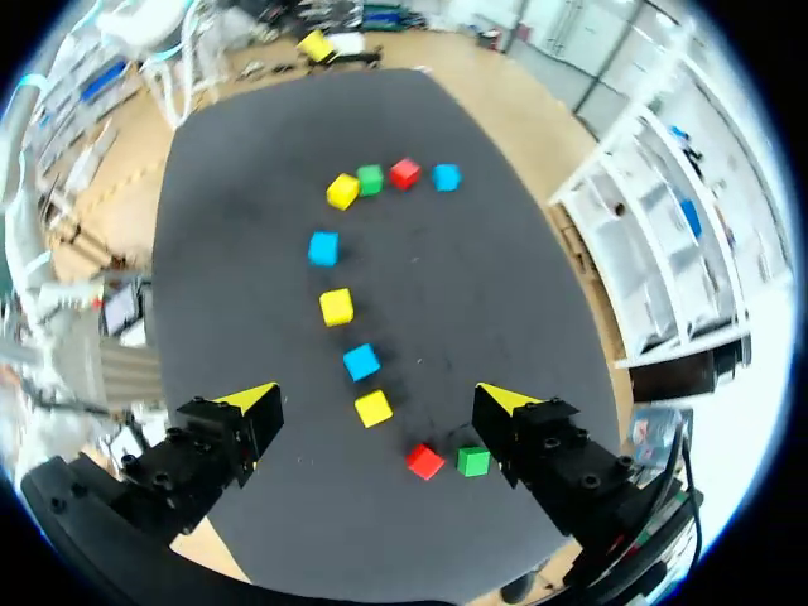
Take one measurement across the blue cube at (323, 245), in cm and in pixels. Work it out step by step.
Real size ~ 4.0 cm
Edge pixels: (323, 232), (323, 265)
Size in pixels = 265 - 232 = 33 px
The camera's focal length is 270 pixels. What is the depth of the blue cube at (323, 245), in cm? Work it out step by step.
Depth = focal length * real size / size in pixels = 270 * 4.0 / 33 = 32.7 cm
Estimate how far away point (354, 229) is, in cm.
35.7
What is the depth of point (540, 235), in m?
0.398
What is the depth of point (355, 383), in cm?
29.6
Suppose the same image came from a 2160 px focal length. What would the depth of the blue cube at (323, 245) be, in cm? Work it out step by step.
Depth = focal length * real size / size in pixels = 2160 * 4.0 / 33 = 261.8 cm
